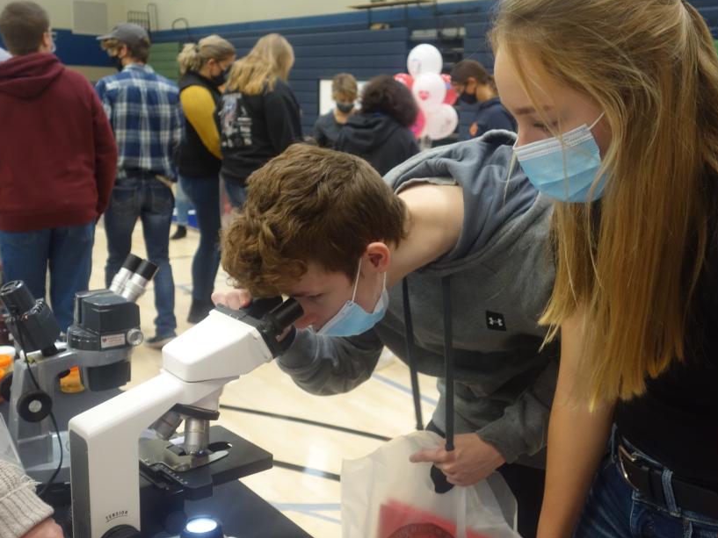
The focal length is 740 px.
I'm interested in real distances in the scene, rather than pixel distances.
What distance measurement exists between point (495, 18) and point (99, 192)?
252 cm

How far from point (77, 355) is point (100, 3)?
41.1 feet

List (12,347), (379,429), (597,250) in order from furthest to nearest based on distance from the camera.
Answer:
1. (379,429)
2. (12,347)
3. (597,250)

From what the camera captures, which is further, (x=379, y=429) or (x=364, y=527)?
(x=379, y=429)

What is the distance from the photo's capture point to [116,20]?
40.8 ft

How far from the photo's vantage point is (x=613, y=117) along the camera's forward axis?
840 millimetres

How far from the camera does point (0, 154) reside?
287 centimetres

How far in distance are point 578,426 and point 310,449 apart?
1.77 metres

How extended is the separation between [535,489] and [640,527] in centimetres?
40

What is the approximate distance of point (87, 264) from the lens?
10.3ft

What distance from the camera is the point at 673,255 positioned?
0.85 meters

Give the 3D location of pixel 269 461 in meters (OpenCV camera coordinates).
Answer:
(-0.14, 0.30, 1.14)

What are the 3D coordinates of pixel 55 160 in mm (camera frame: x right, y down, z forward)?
(-1176, -423, 2899)

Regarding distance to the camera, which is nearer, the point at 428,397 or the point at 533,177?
the point at 533,177

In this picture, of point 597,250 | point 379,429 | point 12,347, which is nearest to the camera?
point 597,250

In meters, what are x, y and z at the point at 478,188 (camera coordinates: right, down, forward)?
(0.20, -0.13, 1.20)

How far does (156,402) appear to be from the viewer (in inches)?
35.1

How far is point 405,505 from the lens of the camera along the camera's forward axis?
47.5 inches

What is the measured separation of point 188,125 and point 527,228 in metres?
3.16

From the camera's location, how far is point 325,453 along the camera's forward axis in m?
2.72

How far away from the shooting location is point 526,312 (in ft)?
3.88

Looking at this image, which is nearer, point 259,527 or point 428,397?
point 259,527

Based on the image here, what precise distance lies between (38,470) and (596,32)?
3.43ft
